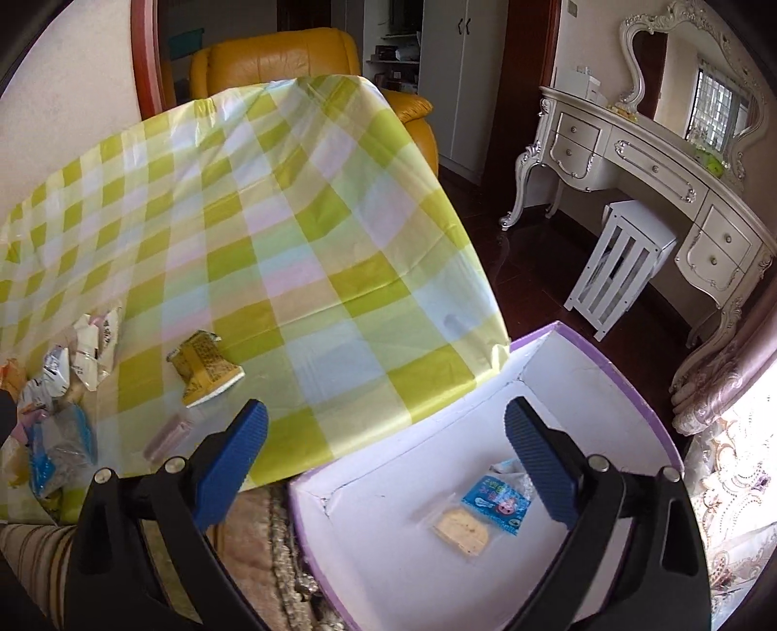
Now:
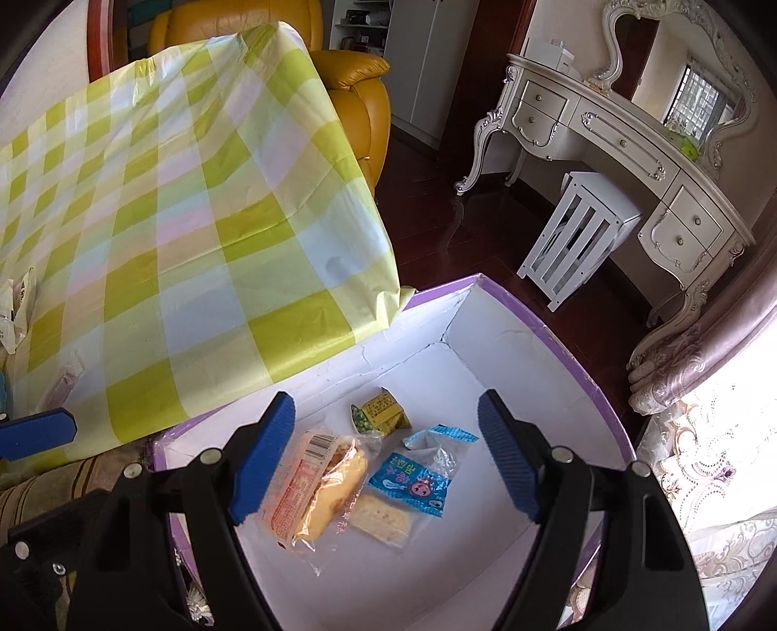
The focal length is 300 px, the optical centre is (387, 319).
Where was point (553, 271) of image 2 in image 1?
[599, 301]
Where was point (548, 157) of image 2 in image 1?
[586, 188]
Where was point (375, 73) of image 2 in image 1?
[419, 114]
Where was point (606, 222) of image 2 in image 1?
[645, 250]
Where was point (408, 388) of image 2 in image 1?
[493, 422]
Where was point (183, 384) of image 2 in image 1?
[330, 430]
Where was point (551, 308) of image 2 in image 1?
[598, 338]
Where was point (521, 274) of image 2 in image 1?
[568, 307]
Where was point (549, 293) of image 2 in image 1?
[596, 323]
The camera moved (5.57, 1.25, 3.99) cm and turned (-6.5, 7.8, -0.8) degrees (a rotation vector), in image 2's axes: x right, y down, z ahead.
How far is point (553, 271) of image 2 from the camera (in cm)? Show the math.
Match in image 1: (599, 301)
Lens distortion: too large to triangulate
Estimated depth ≈ 99.9 cm
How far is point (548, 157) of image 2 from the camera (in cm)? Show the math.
Match in image 1: (586, 188)
Lens distortion: too large to triangulate
Estimated depth ≈ 93.5 cm
